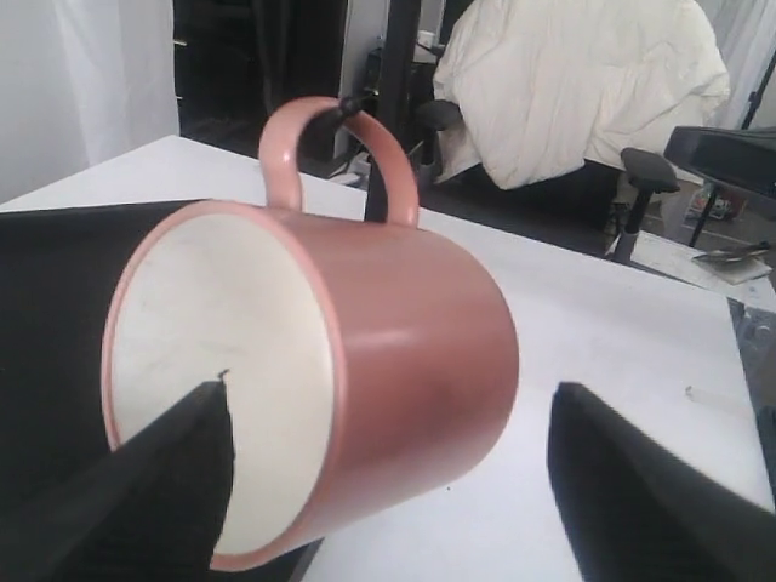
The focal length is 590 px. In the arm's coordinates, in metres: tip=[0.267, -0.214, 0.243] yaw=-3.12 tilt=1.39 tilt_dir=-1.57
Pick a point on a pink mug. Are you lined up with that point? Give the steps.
Pink mug: pixel (412, 352)
Where the gripper would land, going straight down: (391, 452)
Gap right in the image ≈ 0.004 m
Gap up in the image ≈ 0.019 m
Image right, in the arm's axes = (cos(yaw), sin(yaw)) = (cos(-3.12), sin(-3.12)) = (-1.000, -0.022)
Image up, in the arm's axes = (-sin(yaw), cos(yaw)) = (0.022, -1.000)
Move = gap right × image right + gap up × image up = 0.004 × (-1.000, -0.022) + 0.019 × (0.022, -1.000) = (-0.004, -0.019) m
New position = tip + move = (0.267, -0.214) + (-0.004, -0.019) = (0.263, -0.233) m
Distance to move = √((-0.004)² + (-0.019)²) = 0.019 m
Lined up (within 0.02 m)? 0.019 < 0.02, so yes
